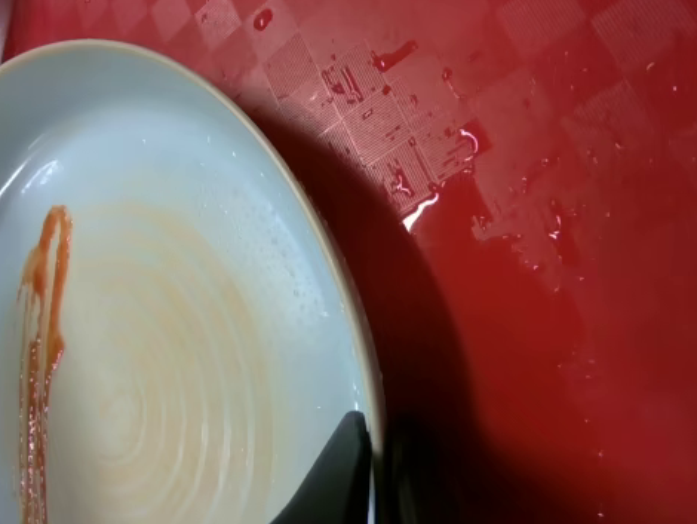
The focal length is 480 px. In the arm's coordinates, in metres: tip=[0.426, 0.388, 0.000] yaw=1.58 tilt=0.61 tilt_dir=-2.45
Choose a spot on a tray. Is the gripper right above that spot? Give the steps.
Tray: at (579, 214)
Where the gripper would land: (387, 427)
Error right in the image ≈ 0.037 m
Error up in the image ≈ 0.043 m
Image right, in the arm's axes = (cos(yaw), sin(yaw)) = (cos(1.58), sin(1.58)) = (-0.009, 1.000)
Image up, in the arm's axes = (-sin(yaw), cos(yaw)) = (-1.000, -0.009)
Move = error right * image right + error up * image up = 0.037 * (-0.009, 1.000) + 0.043 * (-1.000, -0.009) = (-0.043, 0.037) m
Goal = tip + move = (0.426, 0.388) + (-0.043, 0.037) = (0.383, 0.425) m
Distance to move = sqrt((-0.043)^2 + 0.037^2) = 0.057 m
Lined up (within 0.02 m)? 0.057 >= 0.02, so no
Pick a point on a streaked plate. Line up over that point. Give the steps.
Streaked plate: at (132, 333)
Where the gripper would land: (387, 427)
Error right in the image ≈ -0.071 m
Error up in the image ≈ 0.016 m
Image right, in the arm's axes = (cos(yaw), sin(yaw)) = (cos(1.58), sin(1.58)) = (-0.009, 1.000)
Image up, in the arm's axes = (-sin(yaw), cos(yaw)) = (-1.000, -0.009)
Move = error right * image right + error up * image up = -0.071 * (-0.009, 1.000) + 0.016 * (-1.000, -0.009) = (-0.015, -0.071) m
Goal = tip + move = (0.426, 0.388) + (-0.015, -0.071) = (0.411, 0.317) m
Distance to move = sqrt((-0.015)^2 + (-0.071)^2) = 0.073 m
Lined up before the move (within 0.02 m)? 0.073 >= 0.02, so no
